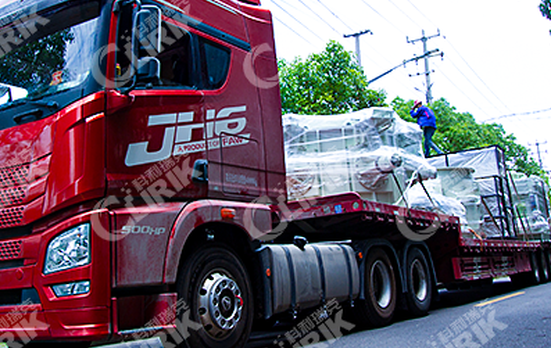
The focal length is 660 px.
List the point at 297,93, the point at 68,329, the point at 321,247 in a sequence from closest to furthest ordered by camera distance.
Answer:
the point at 68,329 → the point at 321,247 → the point at 297,93

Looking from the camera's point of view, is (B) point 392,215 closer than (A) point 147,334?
No

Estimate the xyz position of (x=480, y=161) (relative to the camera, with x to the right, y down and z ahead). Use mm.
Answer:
(4473, -287, 14681)

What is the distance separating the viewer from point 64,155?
4717 mm

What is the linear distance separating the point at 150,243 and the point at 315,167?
174 inches

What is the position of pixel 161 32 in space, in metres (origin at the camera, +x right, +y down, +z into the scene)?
(-0.97, -1.21, 5.55)

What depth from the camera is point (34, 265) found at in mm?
4711

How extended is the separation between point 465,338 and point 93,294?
12.5 feet

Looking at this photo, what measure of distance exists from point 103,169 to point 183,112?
101 cm

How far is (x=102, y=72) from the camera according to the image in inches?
193

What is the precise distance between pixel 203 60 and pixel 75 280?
7.77 ft

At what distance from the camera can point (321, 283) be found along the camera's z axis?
7194mm

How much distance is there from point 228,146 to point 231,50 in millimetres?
1026

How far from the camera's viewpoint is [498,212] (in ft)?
46.3

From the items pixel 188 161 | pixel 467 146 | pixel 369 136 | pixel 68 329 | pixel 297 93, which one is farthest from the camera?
pixel 467 146

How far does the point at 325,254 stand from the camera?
748 cm

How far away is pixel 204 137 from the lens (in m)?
5.79

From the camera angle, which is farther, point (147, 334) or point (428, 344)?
point (428, 344)

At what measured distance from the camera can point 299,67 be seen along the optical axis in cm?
2501

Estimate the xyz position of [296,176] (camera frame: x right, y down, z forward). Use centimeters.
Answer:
(28, 3, 914)

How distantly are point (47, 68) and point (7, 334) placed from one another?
2.02 meters

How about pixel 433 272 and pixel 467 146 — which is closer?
pixel 433 272

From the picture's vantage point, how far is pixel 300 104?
80.7 feet
